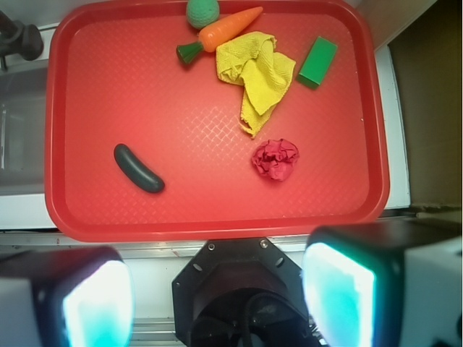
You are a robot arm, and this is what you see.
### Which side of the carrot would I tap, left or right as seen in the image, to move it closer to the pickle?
right

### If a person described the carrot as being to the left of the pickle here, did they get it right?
no

